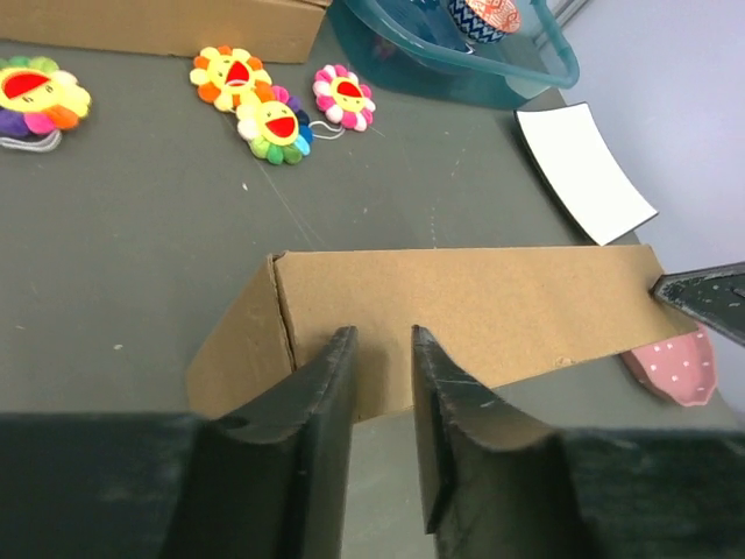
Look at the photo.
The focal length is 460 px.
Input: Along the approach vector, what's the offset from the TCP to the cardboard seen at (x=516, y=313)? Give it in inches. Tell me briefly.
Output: 1.4 inches forward.
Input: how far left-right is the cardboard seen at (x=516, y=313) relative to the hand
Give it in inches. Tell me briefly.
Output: Should be 2.3 inches to the right.
